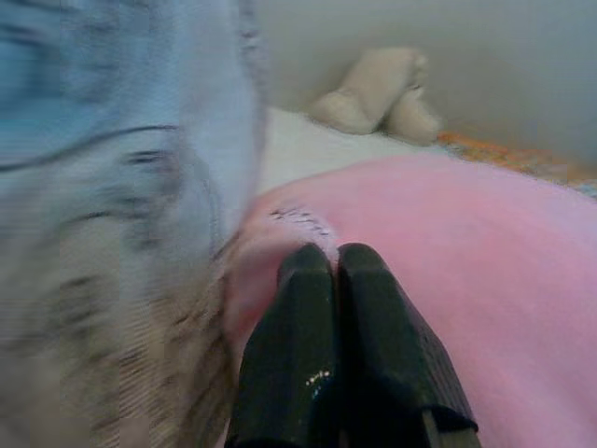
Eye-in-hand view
Between pixel [377, 217] and pixel [501, 344], which is further from where the shot was taken?
=> pixel [377, 217]
How far is pixel [277, 237] from pixel [215, 316]? Answer in cm. Round it.
=> 3
I want to know how far pixel [443, 290] is from the camera. Answer in cm. Round it.
=> 11
Let me know the depth of pixel [277, 237]. Answer in cm. Round it.
=> 10
Quick sanity check: pixel [497, 375] more than 4.4 centimetres out from the camera? Answer yes or no.
=> Yes.
Depth to pixel [215, 316], please. Answer in cm. Round it.
=> 10
Give me the depth of pixel [441, 315]. Answer in cm. Round it.
=> 10
how far between pixel [497, 375] and pixel [501, 344]
Answer in cm. Round it.
=> 1
